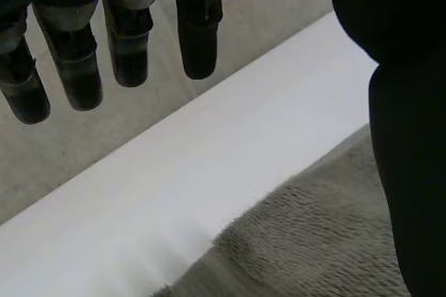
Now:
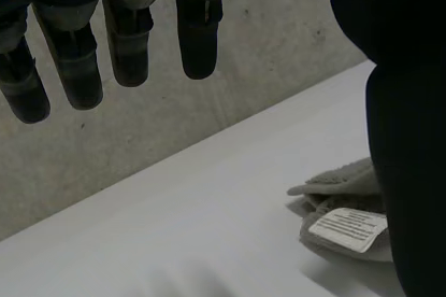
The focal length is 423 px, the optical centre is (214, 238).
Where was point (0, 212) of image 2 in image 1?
out of view
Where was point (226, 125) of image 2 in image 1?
[195, 93]
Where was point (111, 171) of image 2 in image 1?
[67, 163]
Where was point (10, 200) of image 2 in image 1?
out of view
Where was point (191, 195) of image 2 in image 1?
[175, 192]
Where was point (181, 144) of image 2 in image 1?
[146, 122]
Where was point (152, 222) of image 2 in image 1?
[132, 233]
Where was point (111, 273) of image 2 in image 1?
out of view
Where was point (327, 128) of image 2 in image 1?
[327, 93]
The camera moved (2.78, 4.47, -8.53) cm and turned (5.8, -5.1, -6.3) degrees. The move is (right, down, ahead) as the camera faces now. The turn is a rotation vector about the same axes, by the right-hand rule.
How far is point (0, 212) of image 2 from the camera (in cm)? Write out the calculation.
Same point in image 1: out of view, so can't triangulate
Depth by eye ≈ 63.0 cm
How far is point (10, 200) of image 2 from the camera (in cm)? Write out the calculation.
Same point in image 1: out of view, so can't triangulate
Depth by eye ≈ 62.9 cm
